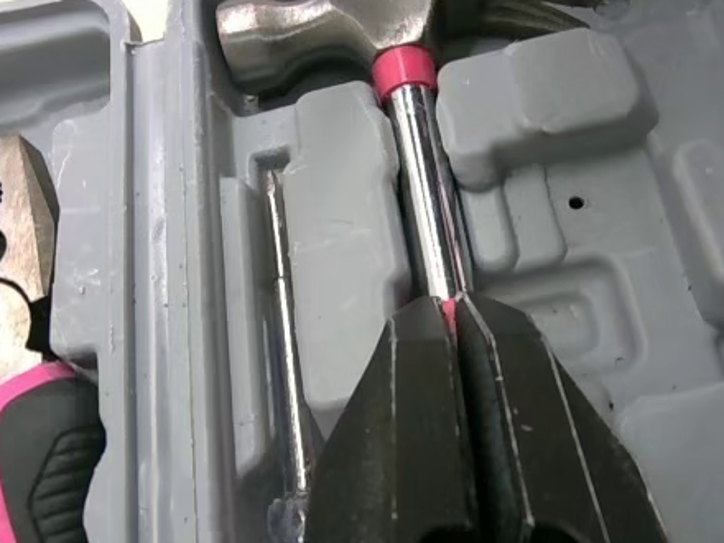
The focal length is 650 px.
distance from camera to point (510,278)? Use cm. It's about 11.4 cm away.
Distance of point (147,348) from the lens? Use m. The camera is 0.113 m from point (147,348).
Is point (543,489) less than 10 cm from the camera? Yes.
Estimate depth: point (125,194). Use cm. 12.3 cm.
